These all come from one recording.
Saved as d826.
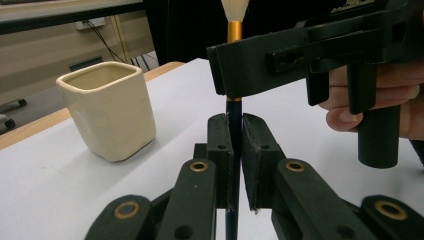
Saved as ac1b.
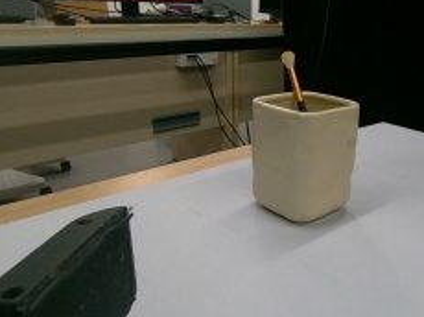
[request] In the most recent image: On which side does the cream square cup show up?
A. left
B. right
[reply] B
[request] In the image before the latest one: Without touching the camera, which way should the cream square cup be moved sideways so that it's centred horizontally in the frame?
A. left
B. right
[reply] B
